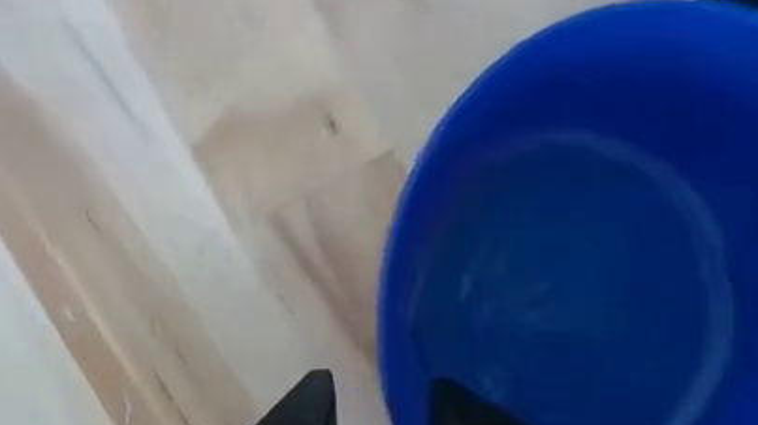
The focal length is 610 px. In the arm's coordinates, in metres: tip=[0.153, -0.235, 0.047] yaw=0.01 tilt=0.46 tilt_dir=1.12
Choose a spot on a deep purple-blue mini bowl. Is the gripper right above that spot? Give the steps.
Deep purple-blue mini bowl: pixel (668, 271)
Spot straight below the gripper: (339, 382)
Gap right in the picture ≈ 0.085 m
Gap up in the picture ≈ 0.028 m
Picture right, in the arm's axes = (cos(yaw), sin(yaw)) = (cos(0.01), sin(0.01)) = (1.000, 0.010)
Picture up, in the arm's axes = (-sin(yaw), cos(yaw)) = (-0.010, 1.000)
Move = gap right * picture right + gap up * picture up = 0.085 * (1.000, 0.010) + 0.028 * (-0.010, 1.000) = (0.085, 0.029) m
New position = tip + move = (0.153, -0.235) + (0.085, 0.029) = (0.238, -0.206) m
Distance to move = sqrt(0.085^2 + 0.029^2) = 0.090 m
Lined up (within 0.02 m)? 0.090 >= 0.02, so no
